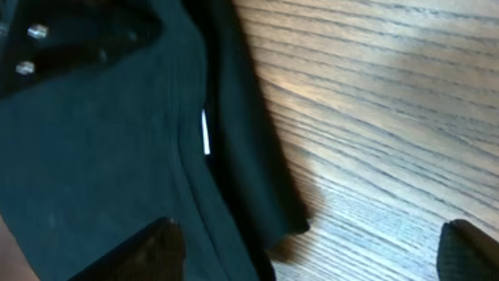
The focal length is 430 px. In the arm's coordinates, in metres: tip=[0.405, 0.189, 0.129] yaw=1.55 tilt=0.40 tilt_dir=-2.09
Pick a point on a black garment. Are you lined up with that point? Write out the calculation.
Black garment: pixel (93, 164)
Going straight down, the gripper lands at: (403, 94)
Error right in the image ≈ -0.209 m
Error up in the image ≈ -0.069 m
Image right, in the arm's axes = (cos(yaw), sin(yaw)) = (cos(1.55), sin(1.55)) = (0.021, 1.000)
Image up, in the arm's axes = (-sin(yaw), cos(yaw)) = (-1.000, 0.021)
Move = error right × image right + error up × image up = -0.209 × (0.021, 1.000) + (-0.069) × (-1.000, 0.021) = (0.065, -0.210) m
Target = tip + move = (0.405, 0.189) + (0.065, -0.210) = (0.470, -0.021) m
Distance to move = √(0.065² + (-0.210)²) = 0.220 m
Lined up (within 0.02 m)? 0.220 ≥ 0.02, so no
